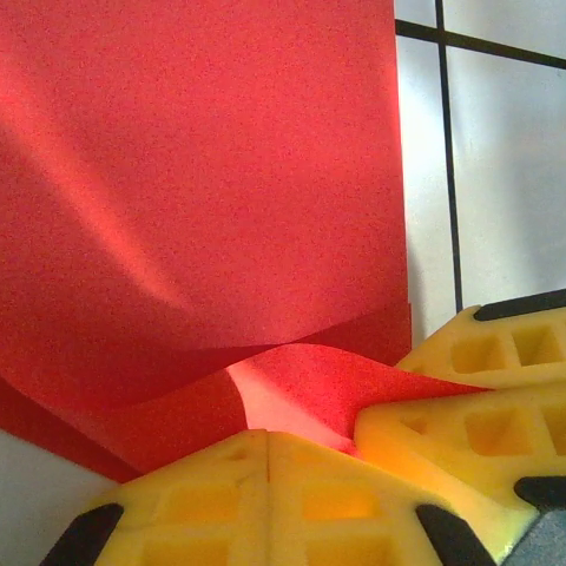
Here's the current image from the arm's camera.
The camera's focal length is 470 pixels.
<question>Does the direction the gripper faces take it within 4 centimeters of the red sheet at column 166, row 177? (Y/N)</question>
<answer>N</answer>
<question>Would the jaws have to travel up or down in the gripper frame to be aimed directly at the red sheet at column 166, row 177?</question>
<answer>up</answer>
